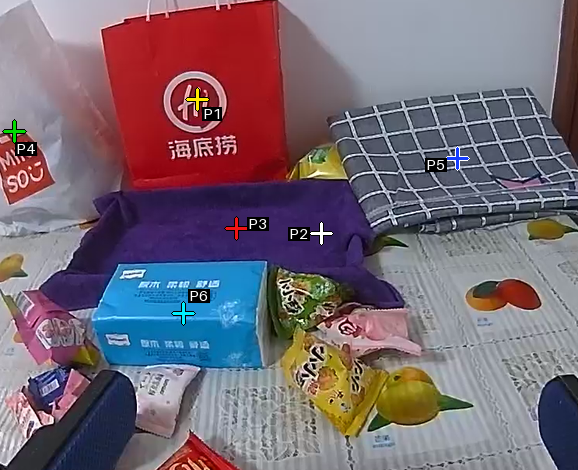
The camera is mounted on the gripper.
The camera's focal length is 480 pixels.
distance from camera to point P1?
~59.5 centimetres
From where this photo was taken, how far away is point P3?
~61.2 centimetres
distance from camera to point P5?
~63.6 centimetres
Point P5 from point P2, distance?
~22.8 centimetres
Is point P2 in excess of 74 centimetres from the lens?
no
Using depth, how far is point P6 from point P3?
~23.2 centimetres
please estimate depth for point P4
~56.2 centimetres
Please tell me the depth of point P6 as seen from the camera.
~39.2 centimetres
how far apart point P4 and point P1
~25.8 centimetres
